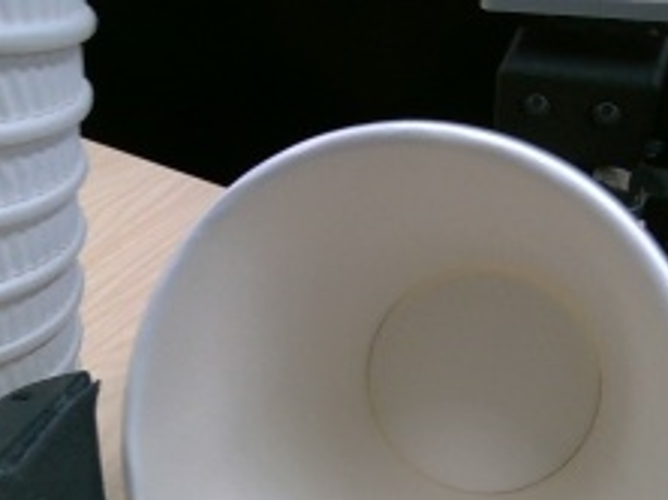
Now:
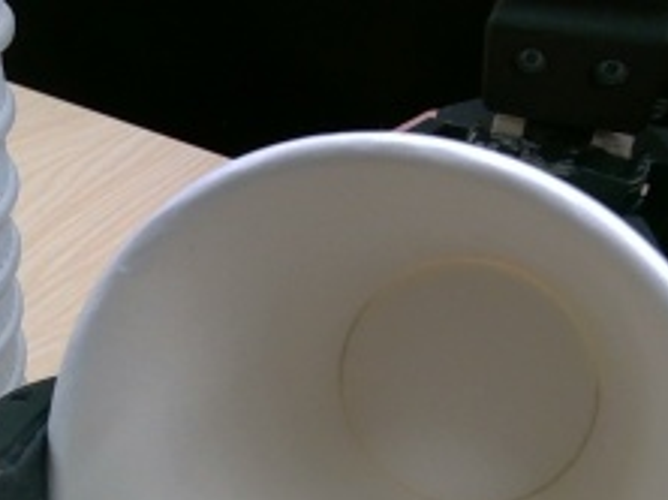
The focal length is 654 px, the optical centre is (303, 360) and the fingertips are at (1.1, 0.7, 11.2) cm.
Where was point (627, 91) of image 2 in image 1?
[622, 131]
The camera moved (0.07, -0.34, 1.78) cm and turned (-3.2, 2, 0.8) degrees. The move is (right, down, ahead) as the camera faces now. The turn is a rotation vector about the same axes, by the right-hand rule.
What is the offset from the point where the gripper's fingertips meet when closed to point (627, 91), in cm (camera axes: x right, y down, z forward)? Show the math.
In image 1: (622, 131)
Lens distortion: small
With the camera's turn undone = (622, 131) rotated by (3.2, -2, -0.8) degrees = (597, 89)
Parallax in x = 597 − 627 = -30 px
Pixels from centre = 597 − 303 = 294 px
Depth = (focal length × move right − pixels from centre × move ahead) ÷ parallax = (654 × 0.07 − 294 × 1.78) ÷ (-30) = (45.78 − 523.32) ÷ (-30) = -477.54 ÷ (-30) = 15.9 cm
Right of the camera = (x − centre x) × depth ÷ focal length = (627 − 303) × 15.9 ÷ 654 = 7.9 cm
Down from the camera = (y − centre y) × depth ÷ focal length = (91 − 360) × 15.9 ÷ 654 = -6.5 cm
From the fingertips = (right, down, depth) − fingertips = (7.9, -6.5, 15.9) − (1.1, 0.7, 11.2) = (6.8, -7.2, 4.7) cm
Between the fingers? no
